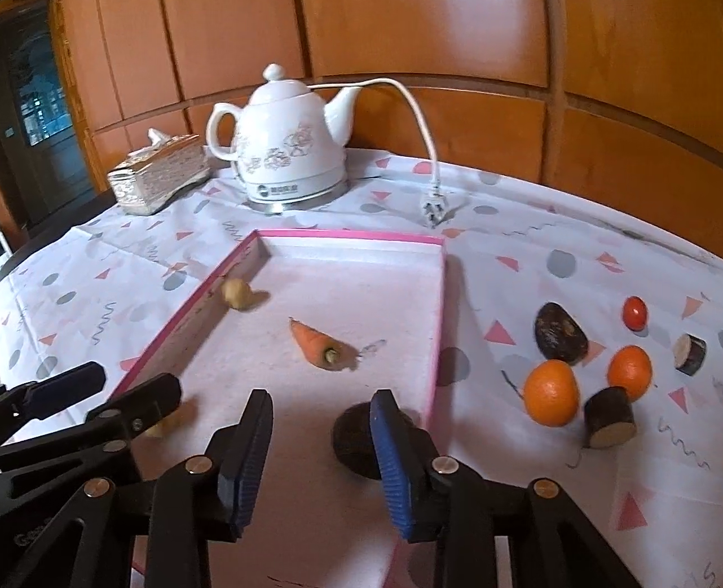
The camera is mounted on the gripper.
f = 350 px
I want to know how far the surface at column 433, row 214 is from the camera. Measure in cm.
39.5 cm
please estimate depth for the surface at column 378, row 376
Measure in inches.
8.7 in
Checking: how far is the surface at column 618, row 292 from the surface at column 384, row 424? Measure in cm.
31.1 cm
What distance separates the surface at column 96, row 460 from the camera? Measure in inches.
2.7 in
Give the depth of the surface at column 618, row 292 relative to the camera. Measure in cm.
27.7 cm
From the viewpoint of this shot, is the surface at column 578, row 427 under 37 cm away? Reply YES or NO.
YES
